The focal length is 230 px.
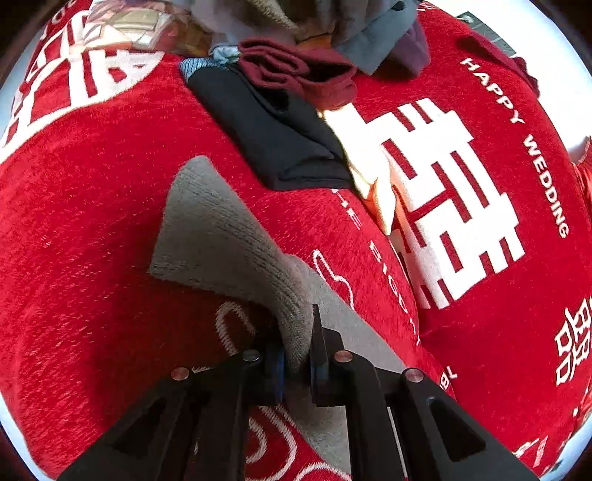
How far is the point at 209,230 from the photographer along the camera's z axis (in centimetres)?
9.2

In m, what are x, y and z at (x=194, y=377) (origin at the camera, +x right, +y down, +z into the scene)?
(-0.035, 0.043, 0.064)

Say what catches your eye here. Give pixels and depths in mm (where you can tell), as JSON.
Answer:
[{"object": "dark red garment", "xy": [296, 74]}, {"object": "sleeve", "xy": [221, 237], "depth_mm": 93}]

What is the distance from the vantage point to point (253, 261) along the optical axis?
93 mm

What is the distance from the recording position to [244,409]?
54 mm

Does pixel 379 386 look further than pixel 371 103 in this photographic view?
No

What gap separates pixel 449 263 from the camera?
0.33m

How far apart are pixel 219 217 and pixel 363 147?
27.3 cm

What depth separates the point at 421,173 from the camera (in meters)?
0.32

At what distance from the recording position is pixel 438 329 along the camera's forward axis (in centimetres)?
37.3

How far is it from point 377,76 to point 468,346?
556 mm

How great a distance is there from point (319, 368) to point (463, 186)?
0.40 meters

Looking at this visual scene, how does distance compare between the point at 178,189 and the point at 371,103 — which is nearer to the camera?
the point at 178,189

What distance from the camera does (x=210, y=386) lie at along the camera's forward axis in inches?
2.40

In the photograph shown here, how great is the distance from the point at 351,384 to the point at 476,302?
1.363ft

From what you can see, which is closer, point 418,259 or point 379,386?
point 379,386

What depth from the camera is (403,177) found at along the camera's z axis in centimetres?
32.8

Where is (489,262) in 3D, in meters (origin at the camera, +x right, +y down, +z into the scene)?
(0.353, 0.017, 0.311)
